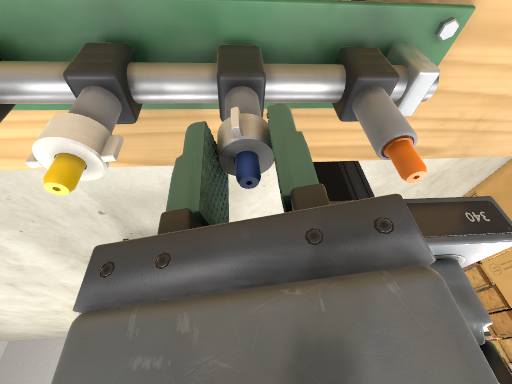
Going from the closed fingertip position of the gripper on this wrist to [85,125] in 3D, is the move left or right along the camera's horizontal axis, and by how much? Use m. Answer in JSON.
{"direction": "left", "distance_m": 0.075}

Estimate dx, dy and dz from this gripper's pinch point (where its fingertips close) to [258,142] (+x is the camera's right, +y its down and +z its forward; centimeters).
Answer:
(0.7, 0.4, -1.6)

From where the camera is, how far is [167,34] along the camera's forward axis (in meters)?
0.161

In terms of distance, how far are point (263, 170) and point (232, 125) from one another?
3.3 cm

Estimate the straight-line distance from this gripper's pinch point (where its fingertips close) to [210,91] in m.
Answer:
0.052

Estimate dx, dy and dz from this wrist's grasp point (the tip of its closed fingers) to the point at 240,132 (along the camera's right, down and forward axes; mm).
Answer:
(-1, 0, -21)

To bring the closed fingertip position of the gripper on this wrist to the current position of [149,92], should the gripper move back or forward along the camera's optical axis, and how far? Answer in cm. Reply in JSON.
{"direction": "forward", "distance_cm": 2.3}

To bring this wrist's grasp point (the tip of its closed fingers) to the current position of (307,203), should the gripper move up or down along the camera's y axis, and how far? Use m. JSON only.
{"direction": "down", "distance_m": 0.031}

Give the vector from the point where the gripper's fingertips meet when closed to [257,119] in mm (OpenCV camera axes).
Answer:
(7, -9, -9)

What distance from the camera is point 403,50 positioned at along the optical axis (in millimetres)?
168

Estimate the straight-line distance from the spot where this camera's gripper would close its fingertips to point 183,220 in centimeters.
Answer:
6.3

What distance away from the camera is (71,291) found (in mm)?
3320

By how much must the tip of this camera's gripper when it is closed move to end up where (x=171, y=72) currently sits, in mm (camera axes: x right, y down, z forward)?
(-47, -47, 20)

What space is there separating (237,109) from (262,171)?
35mm

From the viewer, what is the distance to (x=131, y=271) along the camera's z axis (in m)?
0.068

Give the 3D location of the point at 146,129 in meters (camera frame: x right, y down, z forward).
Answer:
(-0.106, -0.060, 0.229)

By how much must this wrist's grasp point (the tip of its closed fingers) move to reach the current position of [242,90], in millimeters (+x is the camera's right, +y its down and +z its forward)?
(-2, -33, 11)

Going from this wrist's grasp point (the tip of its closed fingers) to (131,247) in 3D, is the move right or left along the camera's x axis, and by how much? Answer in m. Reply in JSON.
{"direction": "left", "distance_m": 0.032}

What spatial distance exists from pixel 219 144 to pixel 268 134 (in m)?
0.025

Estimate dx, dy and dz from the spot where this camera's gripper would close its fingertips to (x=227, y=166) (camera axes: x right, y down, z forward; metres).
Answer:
(-0.009, 0.014, -0.004)
